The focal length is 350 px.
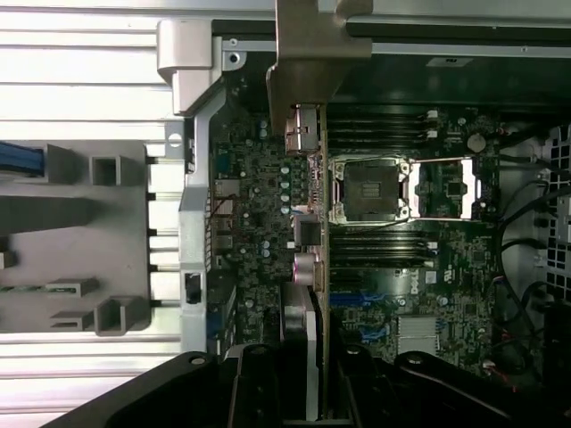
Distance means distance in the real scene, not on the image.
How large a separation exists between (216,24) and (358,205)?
22.5 centimetres

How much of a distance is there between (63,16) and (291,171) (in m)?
0.299

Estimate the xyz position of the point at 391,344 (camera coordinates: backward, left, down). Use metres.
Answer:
(-0.382, -0.116, 0.138)

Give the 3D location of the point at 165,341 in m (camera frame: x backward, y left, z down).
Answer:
(-0.395, 0.135, 0.139)

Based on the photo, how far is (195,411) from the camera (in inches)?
3.76

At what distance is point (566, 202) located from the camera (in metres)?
0.303

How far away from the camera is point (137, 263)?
1.269ft

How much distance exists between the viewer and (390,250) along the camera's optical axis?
0.376 m

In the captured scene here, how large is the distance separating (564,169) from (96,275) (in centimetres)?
51.8

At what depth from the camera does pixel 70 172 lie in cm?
37.4

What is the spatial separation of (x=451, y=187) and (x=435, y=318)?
5.64 inches

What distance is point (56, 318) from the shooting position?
365mm

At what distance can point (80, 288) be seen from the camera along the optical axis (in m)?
0.362

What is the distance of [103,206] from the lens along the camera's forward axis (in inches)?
15.07

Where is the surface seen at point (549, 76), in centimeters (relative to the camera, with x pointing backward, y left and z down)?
(-26.8, -20.4, -10.9)

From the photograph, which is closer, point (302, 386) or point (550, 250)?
point (302, 386)

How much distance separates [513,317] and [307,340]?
0.372 metres

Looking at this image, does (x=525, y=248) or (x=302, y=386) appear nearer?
(x=302, y=386)

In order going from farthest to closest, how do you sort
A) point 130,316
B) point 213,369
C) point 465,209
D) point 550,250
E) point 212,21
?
point 550,250, point 130,316, point 465,209, point 212,21, point 213,369

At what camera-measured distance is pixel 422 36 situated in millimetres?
220

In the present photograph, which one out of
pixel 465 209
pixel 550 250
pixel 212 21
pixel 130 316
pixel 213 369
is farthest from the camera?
pixel 550 250

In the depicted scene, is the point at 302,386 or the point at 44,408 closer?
the point at 302,386

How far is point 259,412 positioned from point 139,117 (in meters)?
0.376
